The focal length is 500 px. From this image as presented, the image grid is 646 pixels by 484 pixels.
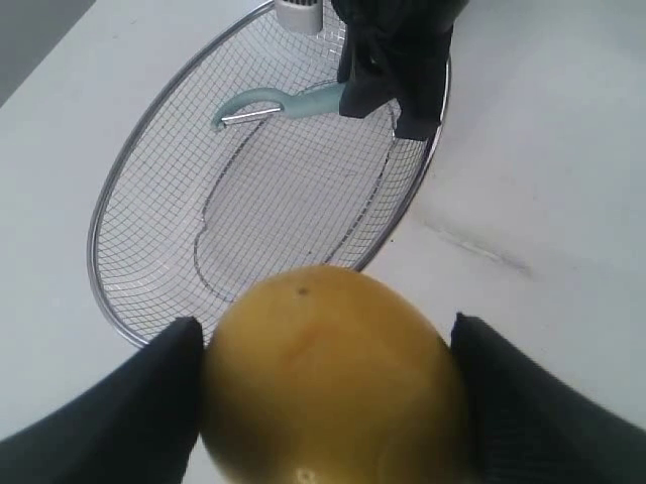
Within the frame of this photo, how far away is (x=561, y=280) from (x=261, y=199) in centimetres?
22.5

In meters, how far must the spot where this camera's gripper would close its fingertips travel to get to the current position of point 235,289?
0.261

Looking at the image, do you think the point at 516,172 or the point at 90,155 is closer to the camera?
the point at 516,172

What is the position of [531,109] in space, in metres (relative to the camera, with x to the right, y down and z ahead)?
(0.160, -0.084, 0.383)

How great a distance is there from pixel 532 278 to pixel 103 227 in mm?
295

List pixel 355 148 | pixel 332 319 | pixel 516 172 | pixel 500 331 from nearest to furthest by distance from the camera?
pixel 332 319, pixel 500 331, pixel 516 172, pixel 355 148

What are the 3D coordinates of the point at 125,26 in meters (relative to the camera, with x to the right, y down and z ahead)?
(-0.217, -0.213, 0.555)

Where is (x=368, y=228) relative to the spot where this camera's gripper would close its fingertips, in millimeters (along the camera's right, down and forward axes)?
(33, -25, 241)

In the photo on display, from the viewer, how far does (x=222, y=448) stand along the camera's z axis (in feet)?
0.314

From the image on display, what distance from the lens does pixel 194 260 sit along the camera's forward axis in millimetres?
389

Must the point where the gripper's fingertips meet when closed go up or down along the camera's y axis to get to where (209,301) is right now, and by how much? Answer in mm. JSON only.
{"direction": "down", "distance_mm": 30}

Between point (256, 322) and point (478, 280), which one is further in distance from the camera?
point (478, 280)

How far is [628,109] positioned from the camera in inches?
14.30

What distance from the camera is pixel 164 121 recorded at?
1.300 ft

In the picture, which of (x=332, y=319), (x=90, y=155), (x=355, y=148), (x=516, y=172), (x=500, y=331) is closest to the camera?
(x=332, y=319)

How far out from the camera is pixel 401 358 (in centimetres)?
9.3

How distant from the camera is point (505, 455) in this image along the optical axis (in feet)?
0.290

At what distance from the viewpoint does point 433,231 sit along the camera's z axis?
1.177ft

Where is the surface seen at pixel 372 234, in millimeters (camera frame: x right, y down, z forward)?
(37, 11, 356)

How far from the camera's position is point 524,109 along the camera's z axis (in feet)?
1.263

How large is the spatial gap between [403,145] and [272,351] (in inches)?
12.19

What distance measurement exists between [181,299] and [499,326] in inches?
8.85

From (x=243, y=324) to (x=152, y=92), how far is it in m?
0.444

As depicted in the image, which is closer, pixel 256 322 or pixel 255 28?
pixel 256 322

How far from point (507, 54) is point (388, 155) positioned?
0.133m

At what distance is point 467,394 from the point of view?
10.5 cm

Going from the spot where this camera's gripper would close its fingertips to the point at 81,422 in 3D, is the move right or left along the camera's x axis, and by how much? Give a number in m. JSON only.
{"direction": "left", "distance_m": 0.037}
